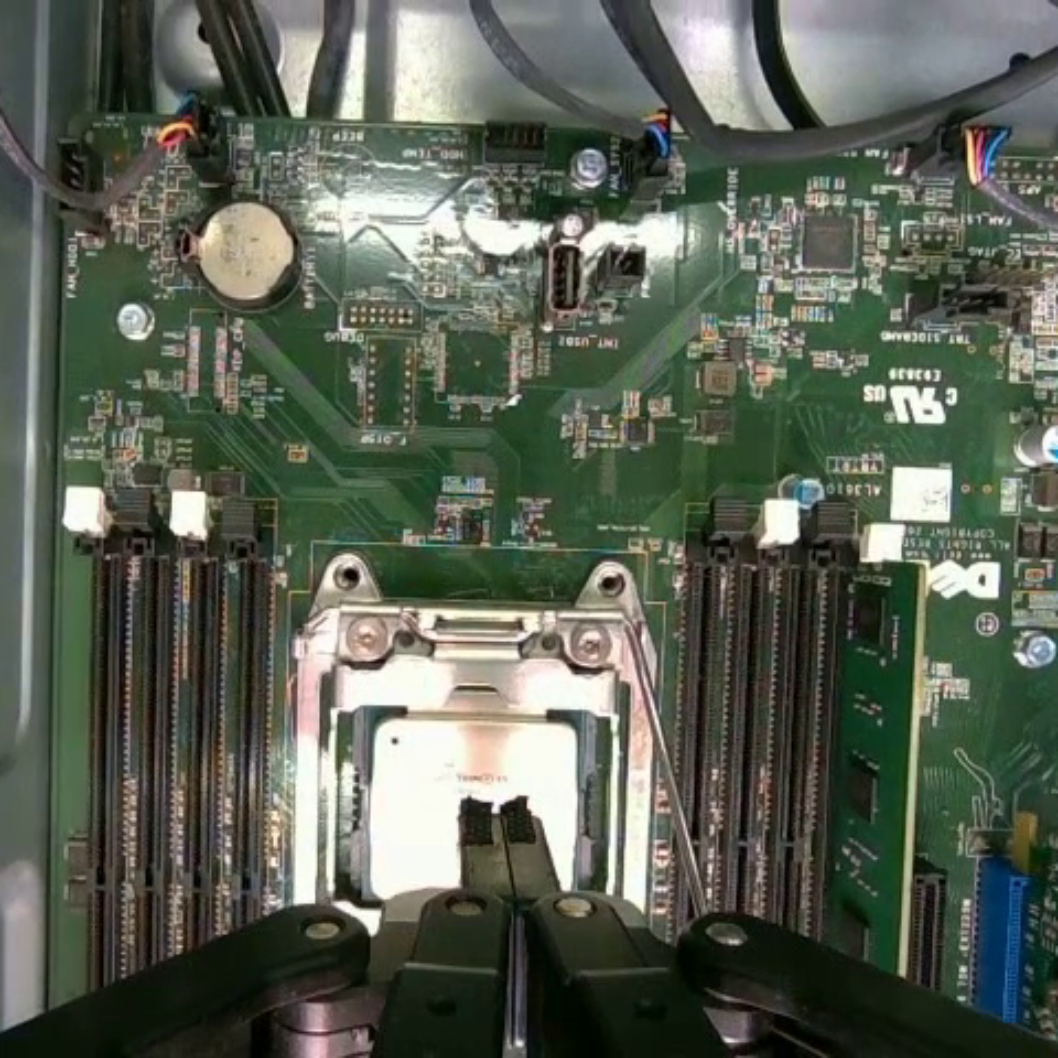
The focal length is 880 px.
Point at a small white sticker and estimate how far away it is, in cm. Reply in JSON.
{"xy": [920, 486], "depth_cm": 19.0}
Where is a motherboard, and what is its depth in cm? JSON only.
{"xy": [488, 441], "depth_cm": 18.8}
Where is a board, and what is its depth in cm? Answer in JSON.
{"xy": [404, 417], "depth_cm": 18.8}
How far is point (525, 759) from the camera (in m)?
0.18
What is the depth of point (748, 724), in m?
0.19
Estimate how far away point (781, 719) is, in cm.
18.7
